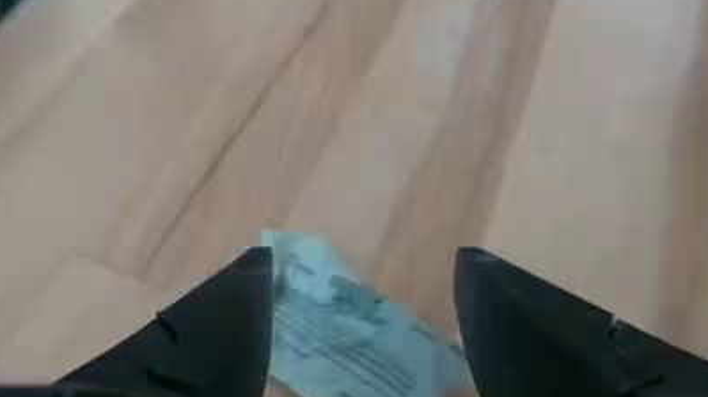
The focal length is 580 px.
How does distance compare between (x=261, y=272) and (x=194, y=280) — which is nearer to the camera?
(x=261, y=272)

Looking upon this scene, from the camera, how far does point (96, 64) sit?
0.589 ft

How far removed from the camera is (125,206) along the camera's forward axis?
14.7cm

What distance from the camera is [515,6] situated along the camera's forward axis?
0.19 meters

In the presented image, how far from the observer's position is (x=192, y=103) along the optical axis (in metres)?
0.17

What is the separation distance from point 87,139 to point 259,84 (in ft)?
0.17

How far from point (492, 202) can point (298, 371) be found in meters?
0.06

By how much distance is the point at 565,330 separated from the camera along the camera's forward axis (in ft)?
0.25

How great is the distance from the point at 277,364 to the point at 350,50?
0.10 m

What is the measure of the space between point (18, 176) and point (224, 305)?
4.29 inches

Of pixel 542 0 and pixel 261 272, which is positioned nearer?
pixel 261 272

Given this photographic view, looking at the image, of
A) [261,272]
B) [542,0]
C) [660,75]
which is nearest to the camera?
[261,272]

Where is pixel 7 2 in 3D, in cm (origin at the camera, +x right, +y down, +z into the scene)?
(-13.0, -7.3, 20.2)

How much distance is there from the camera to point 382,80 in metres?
0.17

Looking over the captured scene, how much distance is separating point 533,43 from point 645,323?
0.09m

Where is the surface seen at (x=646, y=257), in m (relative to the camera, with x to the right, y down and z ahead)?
(0.064, 0.013, 0.133)

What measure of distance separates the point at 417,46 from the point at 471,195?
5.7 cm

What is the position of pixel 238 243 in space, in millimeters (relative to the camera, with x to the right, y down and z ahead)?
(-28, 11, 139)

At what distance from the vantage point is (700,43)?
0.17 m

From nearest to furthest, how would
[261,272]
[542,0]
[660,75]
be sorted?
[261,272] → [660,75] → [542,0]

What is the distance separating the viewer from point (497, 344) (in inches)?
3.57

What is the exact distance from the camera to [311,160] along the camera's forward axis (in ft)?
0.50

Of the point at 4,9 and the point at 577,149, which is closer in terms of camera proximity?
the point at 577,149
